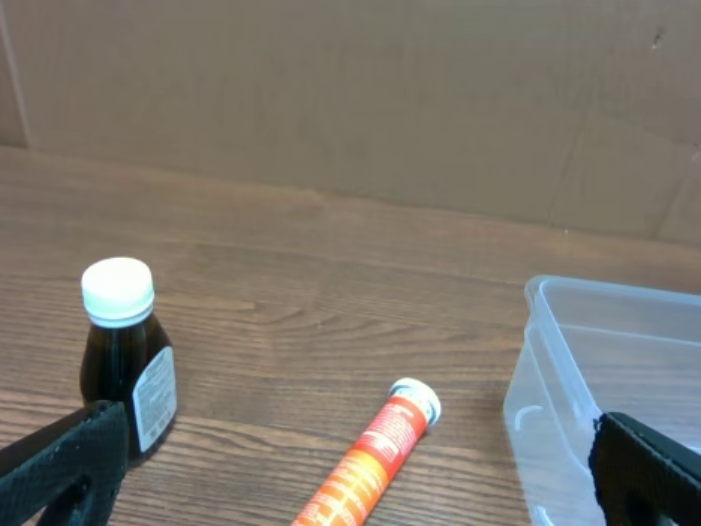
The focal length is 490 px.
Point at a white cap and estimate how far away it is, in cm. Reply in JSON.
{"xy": [119, 283], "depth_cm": 21.5}
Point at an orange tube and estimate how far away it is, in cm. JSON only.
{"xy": [342, 504], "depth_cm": 22.6}
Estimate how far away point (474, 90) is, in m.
0.547
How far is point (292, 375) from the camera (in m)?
0.334
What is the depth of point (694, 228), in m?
0.616
